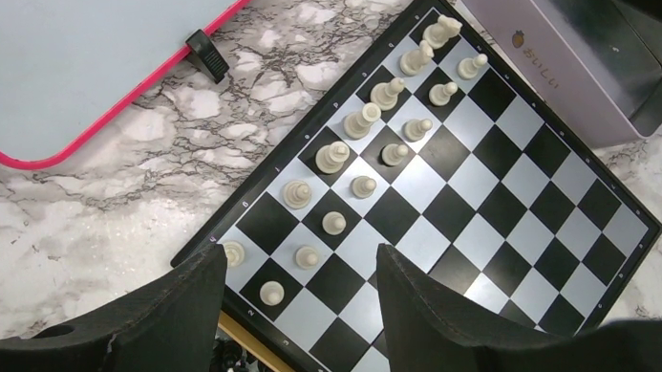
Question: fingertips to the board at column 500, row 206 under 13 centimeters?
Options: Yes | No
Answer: No

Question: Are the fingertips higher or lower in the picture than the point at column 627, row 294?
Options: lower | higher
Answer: higher

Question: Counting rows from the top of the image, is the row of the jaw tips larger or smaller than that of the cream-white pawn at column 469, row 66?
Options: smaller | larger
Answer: larger

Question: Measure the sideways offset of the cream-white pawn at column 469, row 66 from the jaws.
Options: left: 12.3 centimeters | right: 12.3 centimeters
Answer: right: 12.3 centimeters

